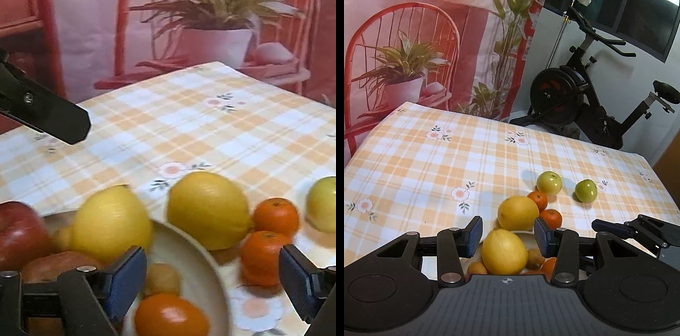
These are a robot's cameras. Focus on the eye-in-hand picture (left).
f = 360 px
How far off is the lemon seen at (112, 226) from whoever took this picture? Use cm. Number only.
21.8
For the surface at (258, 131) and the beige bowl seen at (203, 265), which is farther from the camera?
surface at (258, 131)
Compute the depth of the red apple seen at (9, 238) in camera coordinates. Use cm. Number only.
20.3
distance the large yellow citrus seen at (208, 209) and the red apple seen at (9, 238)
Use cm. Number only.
13.3
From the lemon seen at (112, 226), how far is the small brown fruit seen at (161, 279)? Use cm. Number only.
4.4
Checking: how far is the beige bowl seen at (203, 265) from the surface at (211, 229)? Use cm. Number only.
2.9
